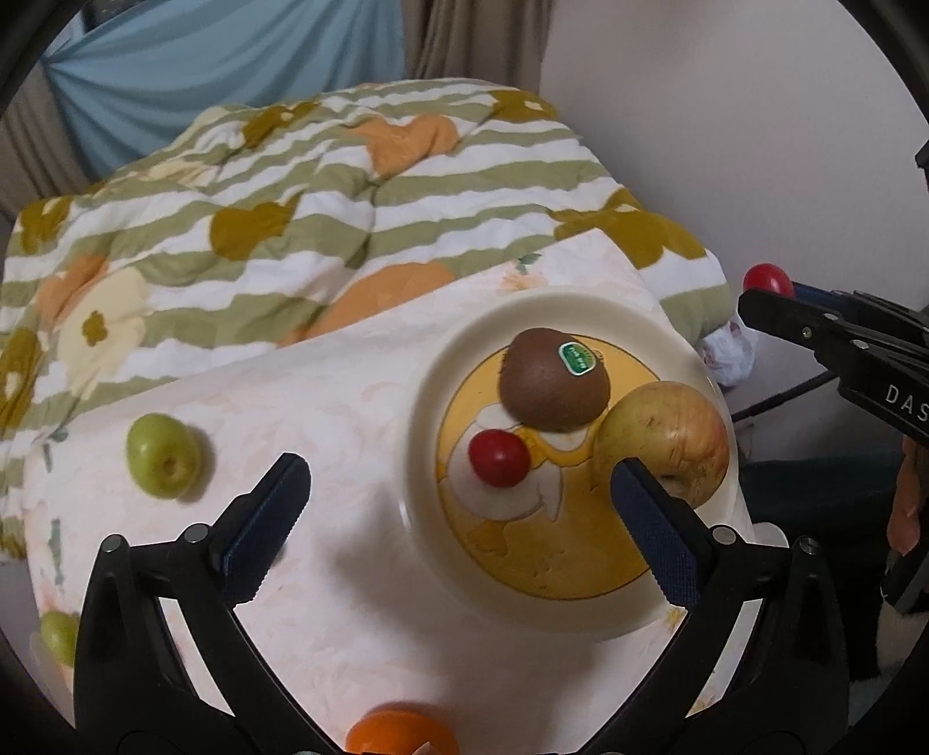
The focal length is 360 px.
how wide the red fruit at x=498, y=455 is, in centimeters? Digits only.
3.0
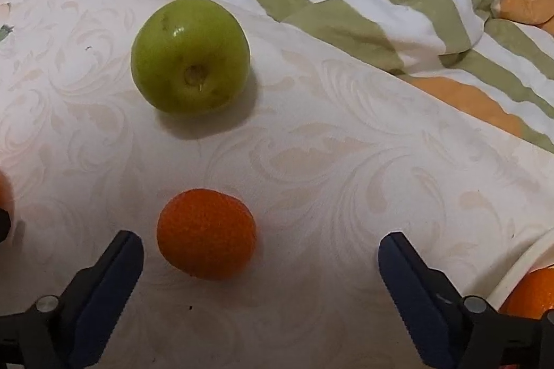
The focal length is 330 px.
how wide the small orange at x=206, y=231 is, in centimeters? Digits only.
3.4
